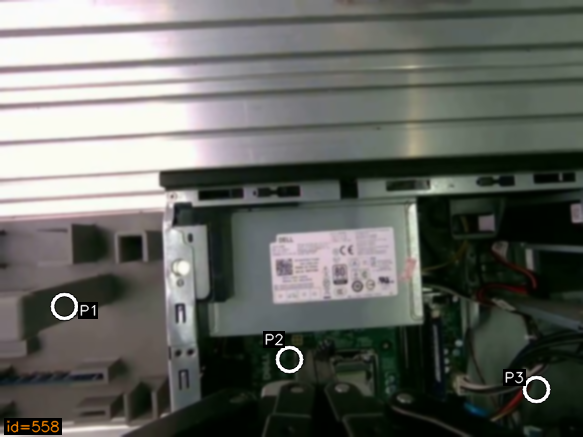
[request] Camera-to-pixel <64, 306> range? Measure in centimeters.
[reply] 28.4 cm
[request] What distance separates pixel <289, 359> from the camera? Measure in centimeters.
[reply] 35.9 cm
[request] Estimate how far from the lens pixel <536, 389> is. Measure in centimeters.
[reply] 38.3 cm
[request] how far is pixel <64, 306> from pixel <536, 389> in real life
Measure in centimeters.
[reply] 46.8 cm
